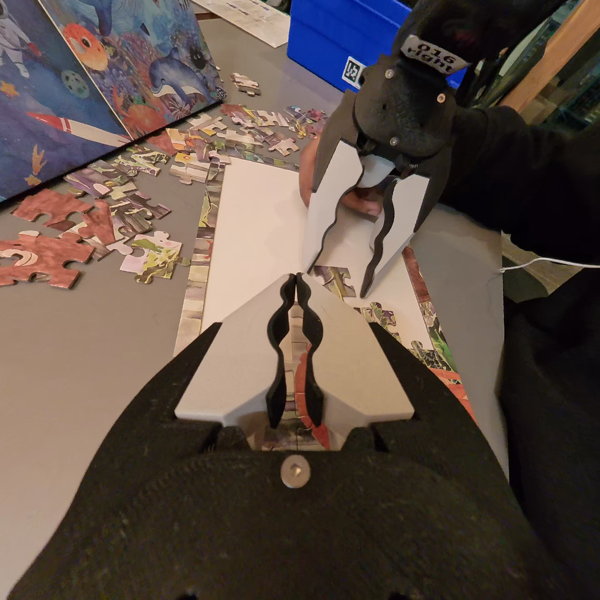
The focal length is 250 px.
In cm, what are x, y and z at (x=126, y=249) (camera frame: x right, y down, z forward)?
(-12.4, -3.6, 18.0)

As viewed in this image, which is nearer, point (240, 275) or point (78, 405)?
point (78, 405)

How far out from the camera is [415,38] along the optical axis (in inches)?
5.61

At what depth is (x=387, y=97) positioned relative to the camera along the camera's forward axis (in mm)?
175

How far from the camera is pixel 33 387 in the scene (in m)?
0.128

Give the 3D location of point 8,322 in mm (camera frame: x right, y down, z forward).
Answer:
(-160, 12, 138)

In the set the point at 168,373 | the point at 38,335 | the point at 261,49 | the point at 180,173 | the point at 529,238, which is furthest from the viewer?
the point at 261,49

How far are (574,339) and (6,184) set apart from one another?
44.4 centimetres

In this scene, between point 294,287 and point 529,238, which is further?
point 529,238

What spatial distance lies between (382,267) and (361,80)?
13.6 cm

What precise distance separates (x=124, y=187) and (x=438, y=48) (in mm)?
235

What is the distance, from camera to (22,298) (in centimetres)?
14.6

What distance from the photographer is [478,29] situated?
11.5 cm

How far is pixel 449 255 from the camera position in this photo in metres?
0.294

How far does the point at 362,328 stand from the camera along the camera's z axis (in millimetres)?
93

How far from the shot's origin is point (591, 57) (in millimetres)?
3233

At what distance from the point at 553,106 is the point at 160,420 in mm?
5096
